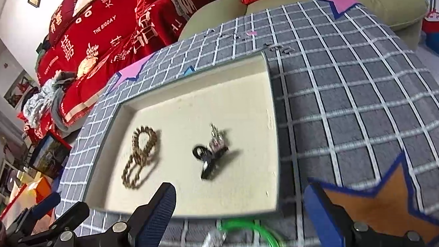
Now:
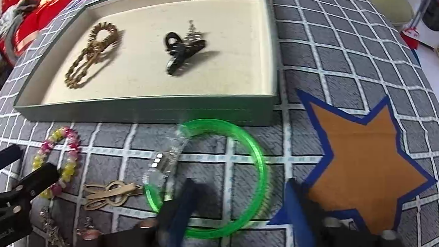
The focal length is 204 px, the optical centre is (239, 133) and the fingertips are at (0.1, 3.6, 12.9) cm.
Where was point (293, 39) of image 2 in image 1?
[305, 117]
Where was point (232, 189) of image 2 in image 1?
out of view
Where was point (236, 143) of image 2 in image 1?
[260, 236]
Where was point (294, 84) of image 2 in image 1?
[307, 173]
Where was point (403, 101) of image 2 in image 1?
[420, 149]
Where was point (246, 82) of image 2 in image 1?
[263, 185]
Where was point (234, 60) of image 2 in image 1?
[252, 159]
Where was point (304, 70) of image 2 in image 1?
[316, 154]
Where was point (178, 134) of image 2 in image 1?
[217, 232]
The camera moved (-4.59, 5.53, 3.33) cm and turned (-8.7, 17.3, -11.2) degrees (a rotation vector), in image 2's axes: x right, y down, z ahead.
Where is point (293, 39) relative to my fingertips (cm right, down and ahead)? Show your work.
In image 1: (305, 117)
Lens distortion: too large to triangulate
Depth by eye ≈ 19.5 cm
Right of the camera ≈ 5.7 cm
Down from the camera ≈ -9.9 cm
From the fingertips = (right, down, depth) - fingertips = (5.7, -9.9, 19.5) - (0.1, 3.6, 12.9) = (5.6, -13.5, 6.6) cm
Would closing now pinch that exact spot? no
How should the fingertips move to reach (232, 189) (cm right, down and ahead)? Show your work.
In image 1: out of view, so can't triangulate
Depth by eye ≈ 12.5 cm
Right of the camera = (x - centre x) · depth / focal length = (232 - 239) · 12.5 / 204 = -0.4 cm
Down from the camera = (y - centre y) · depth / focal length = (189 - 133) · 12.5 / 204 = 3.4 cm
From the fingertips = (right, down, depth) - fingertips = (-0.4, 3.4, 12.5) - (0.1, 3.6, 12.9) = (-0.5, -0.2, -0.4) cm
Would closing now pinch that exact spot? yes
